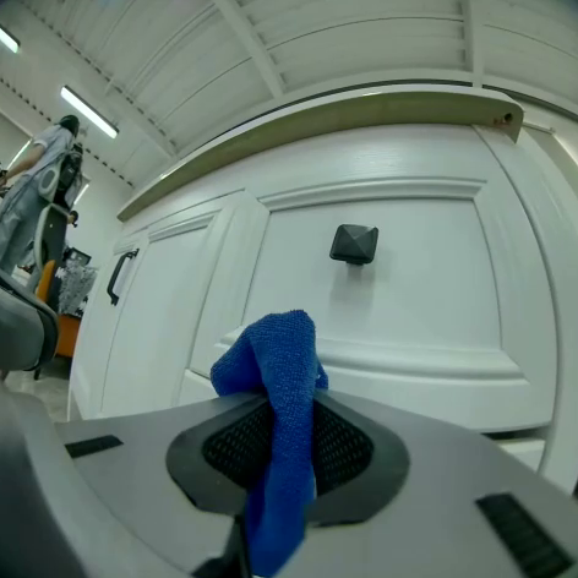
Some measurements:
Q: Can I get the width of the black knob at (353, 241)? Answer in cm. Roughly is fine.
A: 3
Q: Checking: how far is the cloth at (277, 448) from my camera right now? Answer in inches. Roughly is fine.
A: 3
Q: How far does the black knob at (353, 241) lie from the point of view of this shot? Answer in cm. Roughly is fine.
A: 12
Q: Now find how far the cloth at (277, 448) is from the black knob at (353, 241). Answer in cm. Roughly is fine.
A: 13
